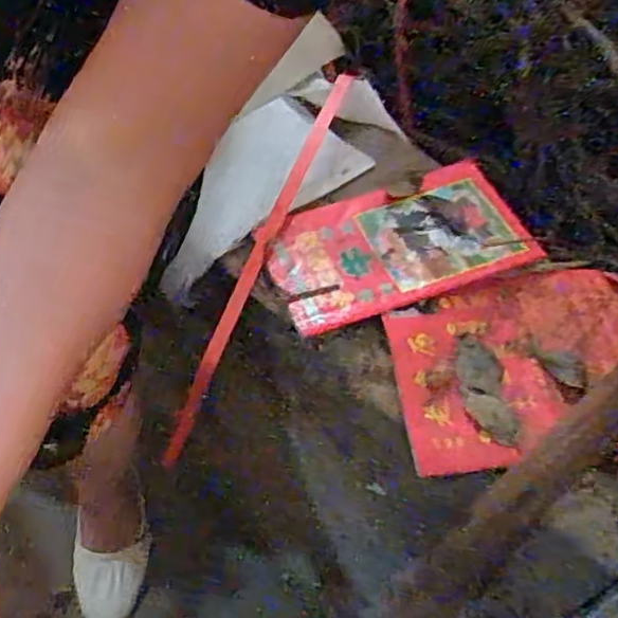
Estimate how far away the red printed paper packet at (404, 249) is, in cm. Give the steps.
Endpoints: (276, 285), (509, 208)
True size ~ 16.5 cm
Apparent size = sqrt((509 - 276)**2 + (285 - 208)**2) = 245 px
Focal length ~ 660 px
Distance = focal length * true size / apparent size = 660 * 16.5 / 245 = 44.4 cm
